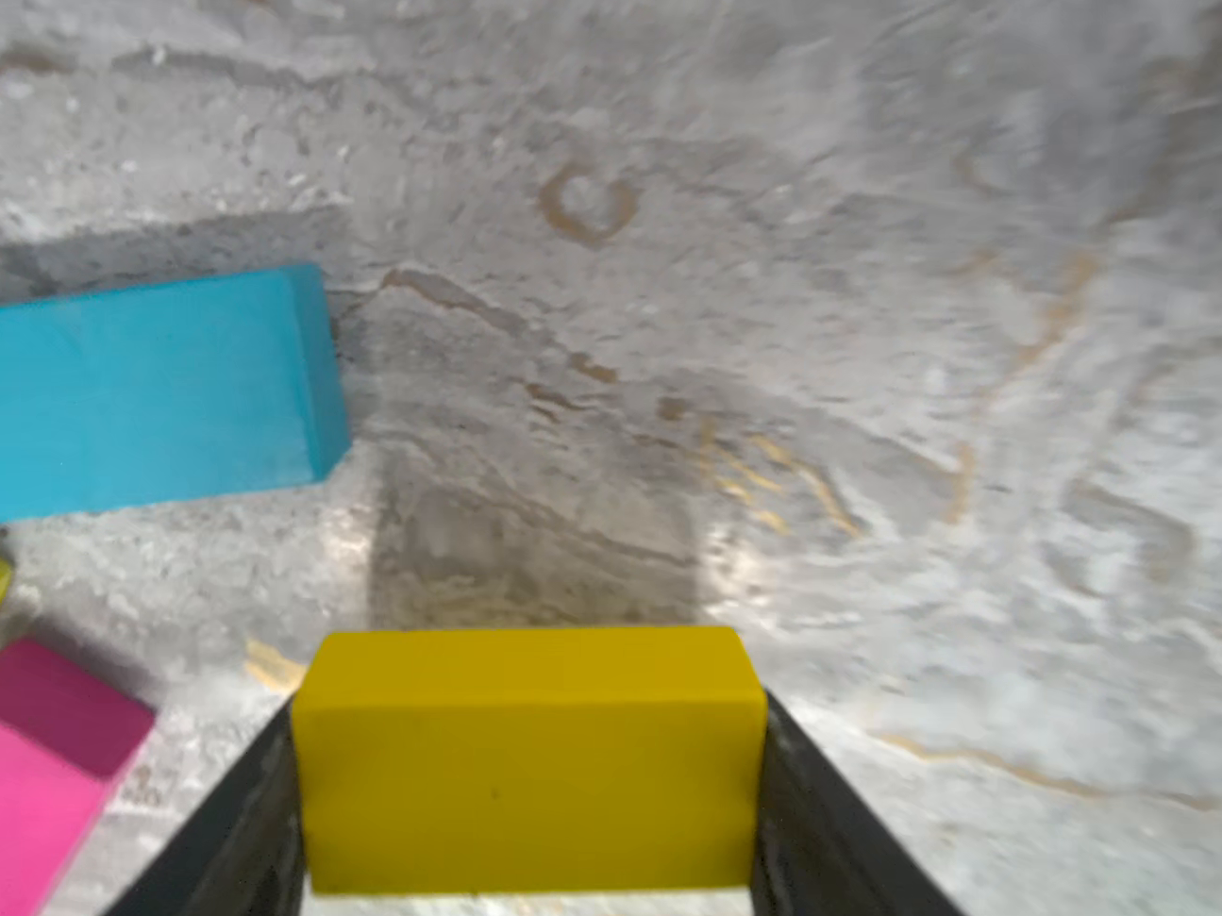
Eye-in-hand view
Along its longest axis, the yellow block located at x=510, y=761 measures 6.0 cm.
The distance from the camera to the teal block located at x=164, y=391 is 9.1 cm.
